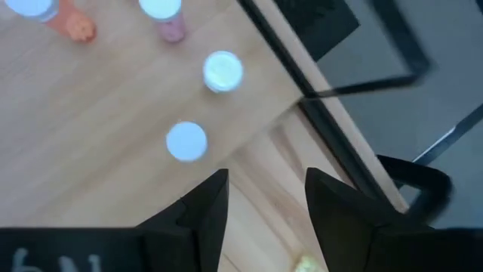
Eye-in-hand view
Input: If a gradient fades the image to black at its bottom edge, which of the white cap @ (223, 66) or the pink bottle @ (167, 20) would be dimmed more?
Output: The white cap
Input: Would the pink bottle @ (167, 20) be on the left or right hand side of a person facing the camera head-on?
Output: Right
